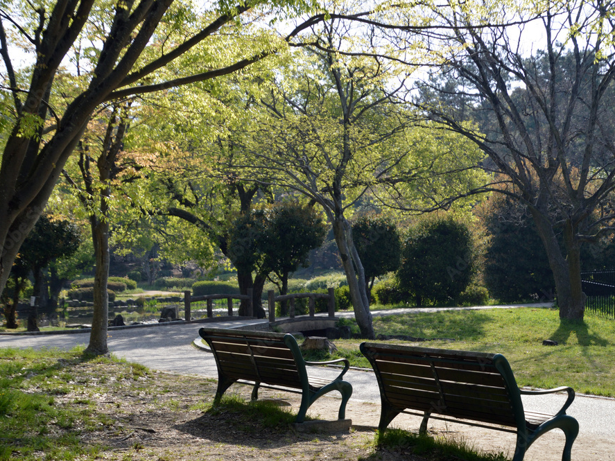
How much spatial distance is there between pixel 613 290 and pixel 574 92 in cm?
666

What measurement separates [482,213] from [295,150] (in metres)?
15.3

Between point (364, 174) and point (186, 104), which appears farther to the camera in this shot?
point (364, 174)

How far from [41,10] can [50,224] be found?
39.2ft

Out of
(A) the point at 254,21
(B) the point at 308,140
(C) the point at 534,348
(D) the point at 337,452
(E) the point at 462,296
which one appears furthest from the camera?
(E) the point at 462,296

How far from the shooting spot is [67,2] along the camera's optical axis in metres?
5.97

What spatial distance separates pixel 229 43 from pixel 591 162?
40.1 metres

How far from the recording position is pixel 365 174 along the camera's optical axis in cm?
1612

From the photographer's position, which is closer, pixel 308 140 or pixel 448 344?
pixel 448 344

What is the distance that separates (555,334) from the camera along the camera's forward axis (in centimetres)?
1443

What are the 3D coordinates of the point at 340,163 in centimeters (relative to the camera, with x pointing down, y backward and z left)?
(-184, -1571, -91)

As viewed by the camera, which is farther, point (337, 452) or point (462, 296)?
point (462, 296)

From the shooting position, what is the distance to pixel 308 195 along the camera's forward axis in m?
16.6

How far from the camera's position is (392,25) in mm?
6504

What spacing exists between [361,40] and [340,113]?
9.40 meters

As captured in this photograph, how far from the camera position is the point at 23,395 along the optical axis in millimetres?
5989

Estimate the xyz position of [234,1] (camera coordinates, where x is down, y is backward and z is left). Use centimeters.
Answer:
(-244, -617, 78)

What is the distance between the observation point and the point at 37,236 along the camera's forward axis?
57.7 feet

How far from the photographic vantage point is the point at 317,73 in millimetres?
14107

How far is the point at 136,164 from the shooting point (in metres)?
11.4

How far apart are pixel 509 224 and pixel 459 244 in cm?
289

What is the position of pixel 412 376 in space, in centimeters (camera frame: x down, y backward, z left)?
(117, -462, -84)

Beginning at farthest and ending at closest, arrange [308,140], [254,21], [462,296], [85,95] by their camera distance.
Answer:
[462,296], [308,140], [254,21], [85,95]
